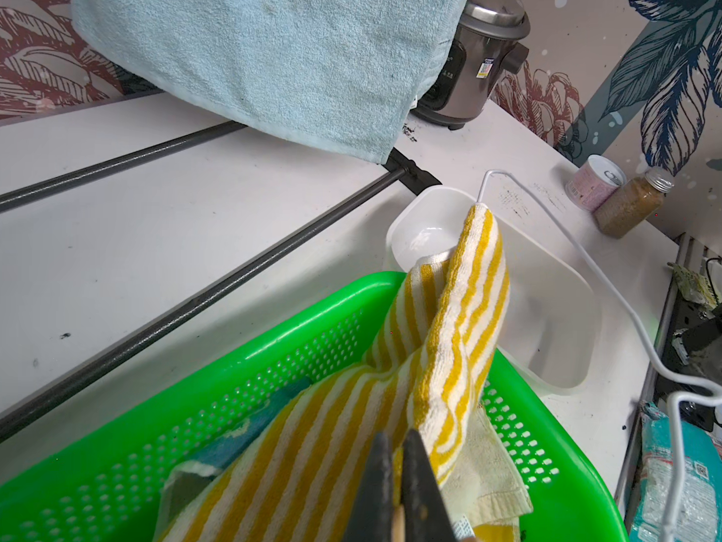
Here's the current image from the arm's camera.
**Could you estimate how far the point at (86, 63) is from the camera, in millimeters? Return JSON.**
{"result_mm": 445}

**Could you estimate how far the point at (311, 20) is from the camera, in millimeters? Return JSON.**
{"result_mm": 308}

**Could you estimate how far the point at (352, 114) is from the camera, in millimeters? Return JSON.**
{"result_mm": 366}

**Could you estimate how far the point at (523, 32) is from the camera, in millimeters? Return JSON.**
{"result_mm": 468}

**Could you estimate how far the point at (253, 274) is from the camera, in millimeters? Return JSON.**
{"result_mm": 360}

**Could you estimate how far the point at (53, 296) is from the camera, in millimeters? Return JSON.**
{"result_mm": 316}

